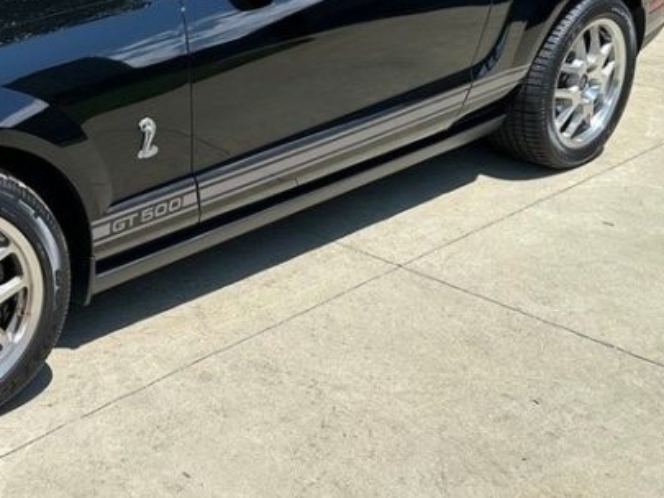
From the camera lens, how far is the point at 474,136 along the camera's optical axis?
188 inches

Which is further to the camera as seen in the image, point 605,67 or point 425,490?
point 605,67

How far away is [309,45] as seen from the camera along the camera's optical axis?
12.0 feet

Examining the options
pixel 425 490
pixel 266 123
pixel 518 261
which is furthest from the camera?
pixel 518 261

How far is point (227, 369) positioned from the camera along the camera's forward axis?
11.2ft

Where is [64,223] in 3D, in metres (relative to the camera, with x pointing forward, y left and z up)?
(3.19, 0.73, 0.07)

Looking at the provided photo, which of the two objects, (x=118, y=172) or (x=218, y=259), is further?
(x=218, y=259)

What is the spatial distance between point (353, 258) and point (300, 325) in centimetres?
57

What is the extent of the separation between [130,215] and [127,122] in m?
0.27

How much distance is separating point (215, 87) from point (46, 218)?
68cm

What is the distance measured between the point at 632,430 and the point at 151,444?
128 cm

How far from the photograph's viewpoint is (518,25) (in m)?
4.57

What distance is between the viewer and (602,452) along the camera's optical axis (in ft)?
10.5

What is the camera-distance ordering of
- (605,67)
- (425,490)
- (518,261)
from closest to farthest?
1. (425,490)
2. (518,261)
3. (605,67)

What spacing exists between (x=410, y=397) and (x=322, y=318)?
1.63 ft

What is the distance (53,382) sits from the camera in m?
3.29

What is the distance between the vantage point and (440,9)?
4.16m

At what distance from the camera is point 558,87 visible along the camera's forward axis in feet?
16.3

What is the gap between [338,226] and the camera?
14.7 ft

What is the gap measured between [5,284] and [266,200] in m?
1.03

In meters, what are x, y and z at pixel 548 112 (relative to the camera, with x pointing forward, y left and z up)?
(4.90, -0.86, 0.56)

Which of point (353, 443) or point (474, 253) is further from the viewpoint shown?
point (474, 253)

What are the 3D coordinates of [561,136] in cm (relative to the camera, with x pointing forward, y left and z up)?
(507, -95, 47)
